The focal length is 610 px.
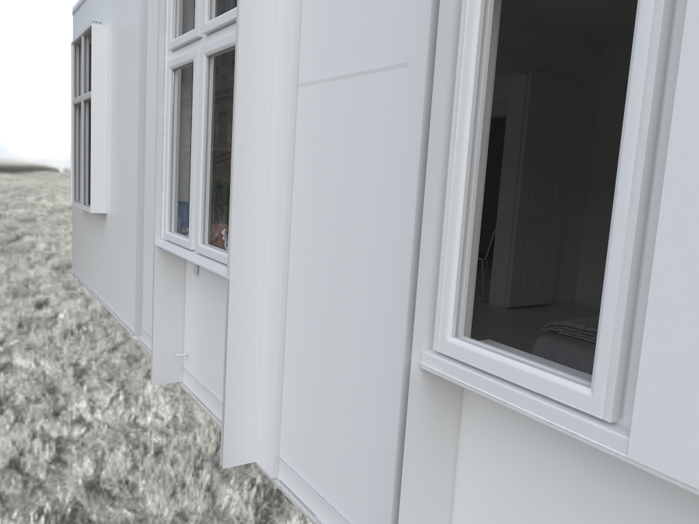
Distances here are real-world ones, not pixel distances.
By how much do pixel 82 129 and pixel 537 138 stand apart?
14.0ft

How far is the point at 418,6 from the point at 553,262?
5.18 m

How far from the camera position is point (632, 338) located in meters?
1.02

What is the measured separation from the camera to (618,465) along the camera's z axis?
3.85ft

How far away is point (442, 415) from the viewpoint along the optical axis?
151 centimetres

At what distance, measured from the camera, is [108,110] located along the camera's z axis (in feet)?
16.4

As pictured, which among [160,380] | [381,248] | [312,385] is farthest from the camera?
[160,380]

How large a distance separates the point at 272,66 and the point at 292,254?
736 millimetres

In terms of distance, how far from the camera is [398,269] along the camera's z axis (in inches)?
68.9

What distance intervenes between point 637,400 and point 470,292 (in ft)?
1.86

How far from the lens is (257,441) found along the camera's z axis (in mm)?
2547

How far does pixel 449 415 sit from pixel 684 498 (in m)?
0.57

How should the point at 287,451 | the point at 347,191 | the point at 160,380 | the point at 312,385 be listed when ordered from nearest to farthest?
the point at 347,191, the point at 312,385, the point at 287,451, the point at 160,380

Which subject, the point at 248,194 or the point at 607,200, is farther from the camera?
the point at 607,200

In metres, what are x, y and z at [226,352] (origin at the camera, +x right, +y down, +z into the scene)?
(-0.50, 0.37, 2.45)

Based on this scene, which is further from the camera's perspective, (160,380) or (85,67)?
(85,67)

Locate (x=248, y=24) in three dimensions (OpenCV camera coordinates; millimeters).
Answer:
(-377, -881, 2269)

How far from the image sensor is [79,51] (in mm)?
5741

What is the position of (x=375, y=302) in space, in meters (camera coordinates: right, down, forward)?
(0.08, 0.13, 1.85)

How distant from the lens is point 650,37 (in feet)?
3.16

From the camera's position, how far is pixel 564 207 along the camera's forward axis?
6.46 meters

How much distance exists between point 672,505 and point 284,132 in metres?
1.72

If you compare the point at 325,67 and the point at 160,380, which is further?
the point at 160,380
